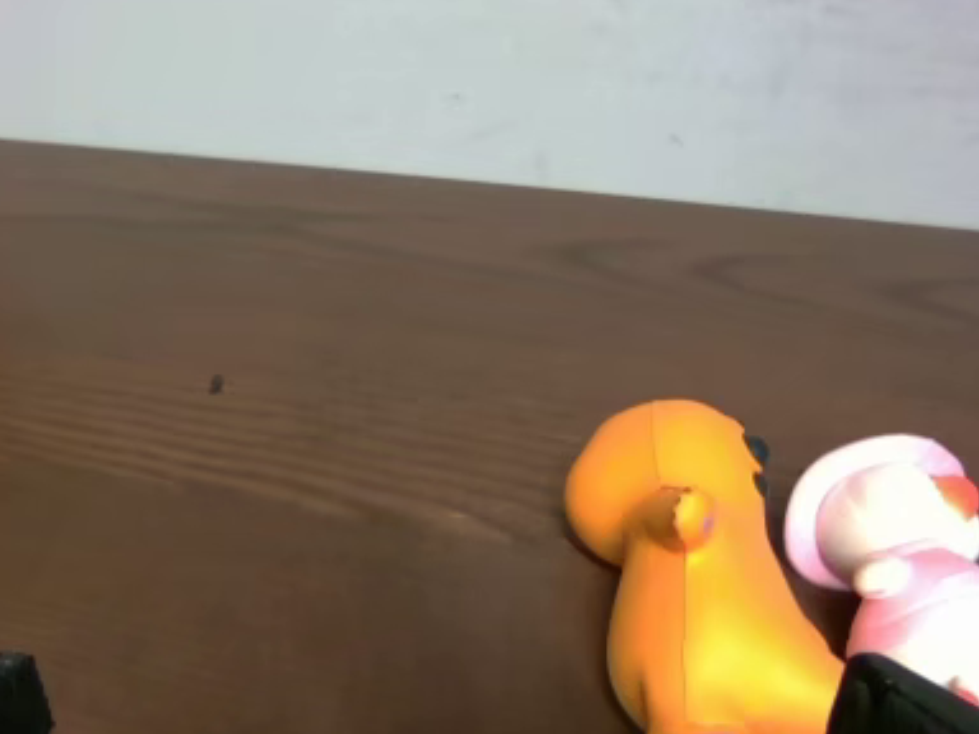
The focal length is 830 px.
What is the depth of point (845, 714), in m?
0.09
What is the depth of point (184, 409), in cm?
39.1
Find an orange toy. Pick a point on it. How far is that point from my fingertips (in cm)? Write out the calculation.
Where the fingertips would meet: at (417, 700), depth ≈ 9.5 cm
Orange toy: at (727, 671), depth ≈ 22.3 cm
Forward = object depth - fingertip depth = 22.3 - 9.5 = 12.8 cm
Right of the fingertips ≈ 8.3 cm
Down from the fingertips ≈ 3.8 cm
Total distance = sqrt(forward^2 + right^2 + down^2) = sqrt(12.8^2 + 8.3^2 + 3.8^2) = 15.7 cm
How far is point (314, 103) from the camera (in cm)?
60.1
